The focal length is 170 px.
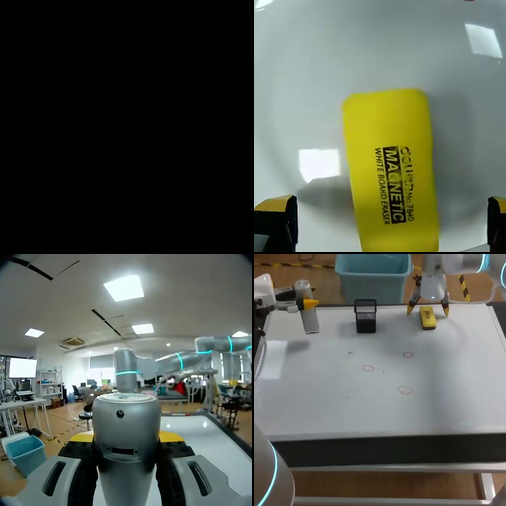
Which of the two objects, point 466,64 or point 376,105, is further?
point 466,64

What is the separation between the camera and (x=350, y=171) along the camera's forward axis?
92 mm

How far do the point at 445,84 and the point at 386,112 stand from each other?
0.058m

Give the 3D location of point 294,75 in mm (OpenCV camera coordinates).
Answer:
(-74, -43, 129)

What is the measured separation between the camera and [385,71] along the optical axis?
12.4cm

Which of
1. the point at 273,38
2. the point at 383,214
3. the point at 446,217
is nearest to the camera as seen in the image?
the point at 383,214

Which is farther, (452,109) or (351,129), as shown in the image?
(452,109)

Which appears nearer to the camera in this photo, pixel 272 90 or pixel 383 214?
pixel 383 214

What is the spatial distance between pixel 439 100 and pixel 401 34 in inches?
2.52

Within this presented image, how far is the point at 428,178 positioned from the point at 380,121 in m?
0.042

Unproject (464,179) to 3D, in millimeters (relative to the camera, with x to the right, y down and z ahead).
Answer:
(63, 41, 112)

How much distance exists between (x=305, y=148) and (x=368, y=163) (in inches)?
2.37

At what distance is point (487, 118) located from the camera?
0.379ft

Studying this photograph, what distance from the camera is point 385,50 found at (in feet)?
0.414

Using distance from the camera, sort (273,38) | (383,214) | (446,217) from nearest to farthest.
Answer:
(383,214) → (446,217) → (273,38)

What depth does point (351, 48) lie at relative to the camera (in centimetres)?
12.8

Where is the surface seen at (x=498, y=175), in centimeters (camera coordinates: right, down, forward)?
(9.6, 4.1, 11.0)

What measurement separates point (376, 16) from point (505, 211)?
0.173m

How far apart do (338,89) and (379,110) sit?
0.048 meters

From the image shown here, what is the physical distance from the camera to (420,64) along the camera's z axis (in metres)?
0.123

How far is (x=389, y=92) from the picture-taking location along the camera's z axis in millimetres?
95

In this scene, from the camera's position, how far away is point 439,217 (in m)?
0.110

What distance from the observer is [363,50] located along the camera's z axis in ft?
0.418
